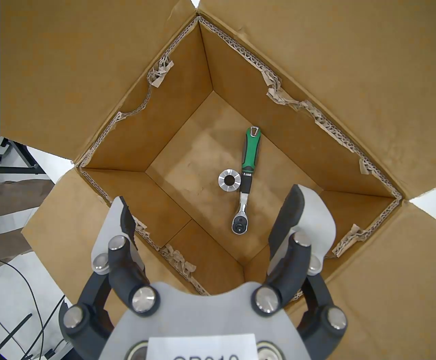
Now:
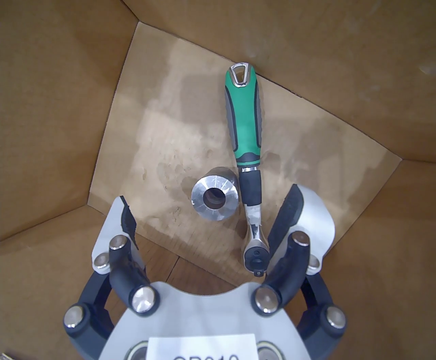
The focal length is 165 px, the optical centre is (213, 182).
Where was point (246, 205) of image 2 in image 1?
[241, 192]
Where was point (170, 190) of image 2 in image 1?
[201, 176]
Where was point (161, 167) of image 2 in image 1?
[200, 162]
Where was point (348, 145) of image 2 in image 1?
[296, 176]
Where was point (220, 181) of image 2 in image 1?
[234, 173]
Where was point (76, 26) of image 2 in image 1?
[194, 90]
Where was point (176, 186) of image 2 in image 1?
[206, 174]
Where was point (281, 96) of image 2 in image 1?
[270, 145]
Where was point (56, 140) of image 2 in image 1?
[160, 132]
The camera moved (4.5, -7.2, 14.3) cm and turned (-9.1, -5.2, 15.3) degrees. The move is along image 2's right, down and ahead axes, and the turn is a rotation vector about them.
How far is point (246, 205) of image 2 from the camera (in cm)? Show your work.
In image 1: (241, 192)
Lens distortion: small
Corrected for the turn = (241, 192) rotated by (9.1, 5.2, -15.3) degrees = (255, 156)
Disparity in y = 156 - 205 = -49 px
Pixels from centre = 156 - 182 = -26 px
Depth = (focal length * move down - pixels from centre * move ahead) / disparity = (165 * (-7.2) - (-26) * 14.3) / (-49) = (-1188 - (-371.8)) / (-49) = -816.2 / (-49) = 16.7 cm
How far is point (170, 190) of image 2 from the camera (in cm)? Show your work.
In image 1: (201, 176)
Lens distortion: small
Corrected for the turn = (201, 176) rotated by (9.1, 5.2, -15.3) degrees = (211, 151)
Disparity in x = 211 - 170 = 41 px
Pixels from centre = 211 - 213 = -2 px
Depth = (focal length * move right - pixels from centre * move ahead) / disparity = (165 * 4.5 - (-2) * 14.3) / 41 = (742.5 - (-28.6)) / 41 = 771.1 / 41 = 18.8 cm
